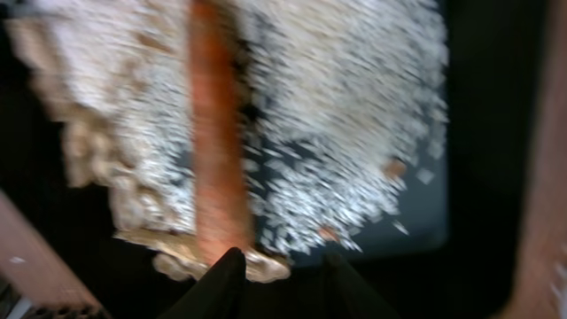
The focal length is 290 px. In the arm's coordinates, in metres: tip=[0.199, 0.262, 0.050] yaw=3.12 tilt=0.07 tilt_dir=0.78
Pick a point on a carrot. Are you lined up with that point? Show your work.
Carrot: at (223, 217)
Where the gripper would land: (288, 178)
Offset right in the image ~ -0.028 m
Offset up in the image ~ -0.009 m
Image right, in the arm's axes = (cos(yaw), sin(yaw)) = (cos(3.12), sin(3.12)) = (-1.000, 0.022)
Image up, in the arm's axes = (-sin(yaw), cos(yaw)) = (-0.022, -1.000)
Move = offset right * image right + offset up * image up = -0.028 * (-1.000, 0.022) + (-0.009) * (-0.022, -1.000) = (0.028, 0.008) m
Target = tip + move = (0.199, 0.262) + (0.028, 0.008) = (0.227, 0.270) m
Distance to move = sqrt(0.028**2 + 0.008**2) = 0.029 m
Lined up (within 0.02 m)? 0.029 >= 0.02, so no
